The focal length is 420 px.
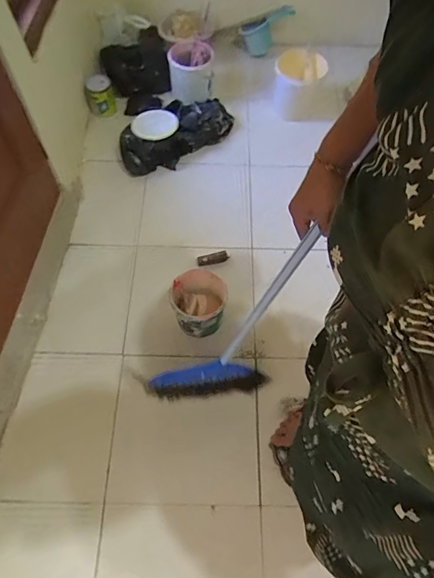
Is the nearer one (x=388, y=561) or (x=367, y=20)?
(x=388, y=561)

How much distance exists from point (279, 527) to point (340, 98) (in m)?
1.537

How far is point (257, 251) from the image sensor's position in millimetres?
1346

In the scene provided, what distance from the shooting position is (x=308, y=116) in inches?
64.70

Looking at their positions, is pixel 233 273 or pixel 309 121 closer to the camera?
pixel 233 273

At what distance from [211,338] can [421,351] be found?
973mm

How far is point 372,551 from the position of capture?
56.5 centimetres

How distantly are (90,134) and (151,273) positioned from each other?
0.668 metres

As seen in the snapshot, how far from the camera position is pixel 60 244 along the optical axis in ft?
4.593

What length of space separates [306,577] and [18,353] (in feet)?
3.045

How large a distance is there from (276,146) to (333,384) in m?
1.411

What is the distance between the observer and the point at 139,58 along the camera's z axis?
161.2 cm

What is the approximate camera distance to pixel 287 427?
3.422ft

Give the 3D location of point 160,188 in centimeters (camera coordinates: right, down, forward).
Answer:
(-19.6, -35.2, 146.4)

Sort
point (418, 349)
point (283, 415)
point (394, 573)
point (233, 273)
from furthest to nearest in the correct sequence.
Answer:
point (233, 273), point (283, 415), point (394, 573), point (418, 349)

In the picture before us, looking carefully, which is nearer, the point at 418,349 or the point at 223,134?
the point at 418,349

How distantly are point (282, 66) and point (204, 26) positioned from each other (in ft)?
1.128

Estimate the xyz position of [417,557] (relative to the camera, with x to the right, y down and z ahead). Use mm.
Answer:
(242, 325, 508)

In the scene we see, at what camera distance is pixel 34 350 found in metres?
1.189

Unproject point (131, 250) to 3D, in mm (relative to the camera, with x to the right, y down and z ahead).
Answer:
(-272, -122, 1330)

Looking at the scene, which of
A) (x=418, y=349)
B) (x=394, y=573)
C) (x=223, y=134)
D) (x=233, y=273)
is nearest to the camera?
(x=418, y=349)

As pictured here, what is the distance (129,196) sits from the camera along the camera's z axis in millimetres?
1490

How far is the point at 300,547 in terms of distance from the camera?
3.355ft
